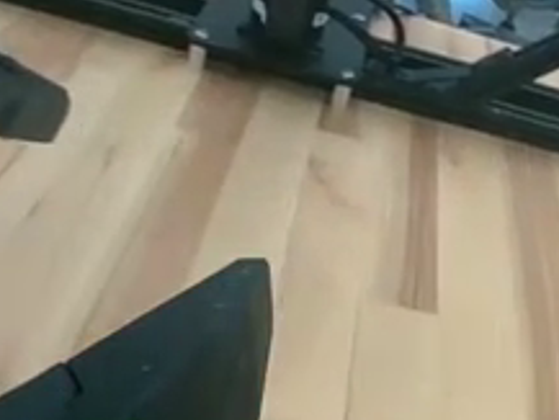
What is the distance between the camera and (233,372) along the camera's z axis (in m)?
0.09

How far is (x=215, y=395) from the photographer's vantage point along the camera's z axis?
0.285 ft

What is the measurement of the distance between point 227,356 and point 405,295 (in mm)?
376

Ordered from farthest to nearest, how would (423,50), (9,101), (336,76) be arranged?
(423,50) > (336,76) > (9,101)

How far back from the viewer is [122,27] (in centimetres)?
62.4

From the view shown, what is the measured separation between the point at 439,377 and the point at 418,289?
62 millimetres

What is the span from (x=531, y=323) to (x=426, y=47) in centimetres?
33.2

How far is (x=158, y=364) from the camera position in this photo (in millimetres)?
77

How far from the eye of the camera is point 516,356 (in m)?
0.43

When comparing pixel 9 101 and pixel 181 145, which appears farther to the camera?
pixel 181 145

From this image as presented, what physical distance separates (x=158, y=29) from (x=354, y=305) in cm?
28.4

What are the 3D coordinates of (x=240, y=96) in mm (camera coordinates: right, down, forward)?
(-25, -80, 591)

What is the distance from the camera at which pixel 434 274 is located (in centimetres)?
47.5

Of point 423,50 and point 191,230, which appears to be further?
point 423,50

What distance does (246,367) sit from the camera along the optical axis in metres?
0.10

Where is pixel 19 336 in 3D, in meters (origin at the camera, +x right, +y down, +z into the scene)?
(-0.110, 0.054, 0.389)

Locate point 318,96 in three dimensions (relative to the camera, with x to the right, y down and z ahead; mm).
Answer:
(30, -84, 614)

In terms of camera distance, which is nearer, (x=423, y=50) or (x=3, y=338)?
(x=3, y=338)

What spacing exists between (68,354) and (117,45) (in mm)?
290

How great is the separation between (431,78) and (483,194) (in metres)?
0.12

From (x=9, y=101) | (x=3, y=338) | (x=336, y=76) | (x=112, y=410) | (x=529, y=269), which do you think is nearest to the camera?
(x=112, y=410)

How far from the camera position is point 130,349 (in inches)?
3.19

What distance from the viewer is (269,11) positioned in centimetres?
60.5
